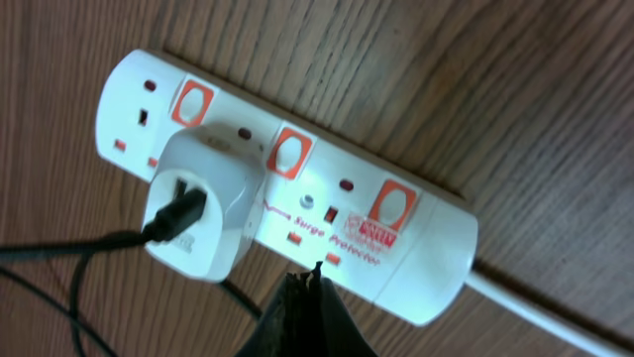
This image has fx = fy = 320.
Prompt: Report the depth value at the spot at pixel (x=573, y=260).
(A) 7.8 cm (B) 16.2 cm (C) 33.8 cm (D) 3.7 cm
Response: B

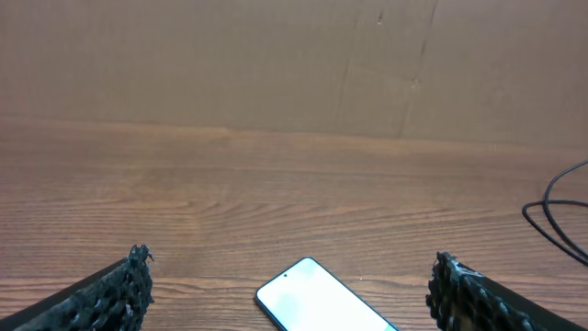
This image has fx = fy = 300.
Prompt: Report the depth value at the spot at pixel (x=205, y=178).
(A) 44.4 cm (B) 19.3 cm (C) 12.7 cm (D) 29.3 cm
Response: A

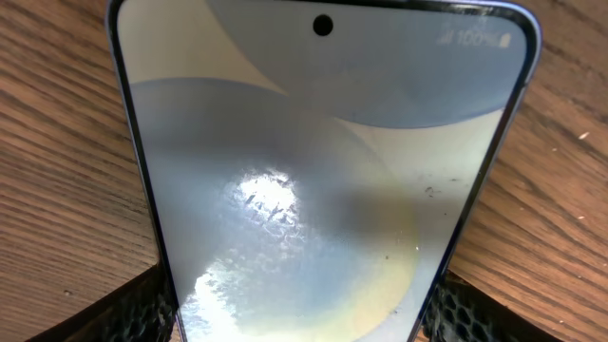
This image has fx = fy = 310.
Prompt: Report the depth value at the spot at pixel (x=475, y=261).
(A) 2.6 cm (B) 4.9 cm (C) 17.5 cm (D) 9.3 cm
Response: D

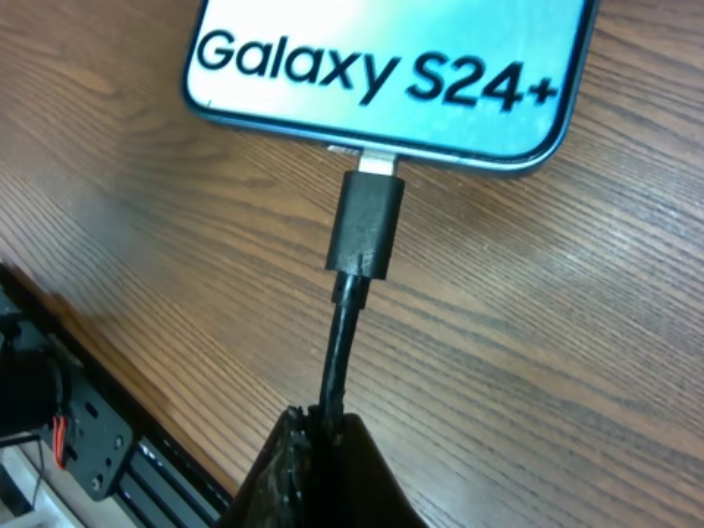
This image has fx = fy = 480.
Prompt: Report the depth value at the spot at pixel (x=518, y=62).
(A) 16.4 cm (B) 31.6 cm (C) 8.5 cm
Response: C

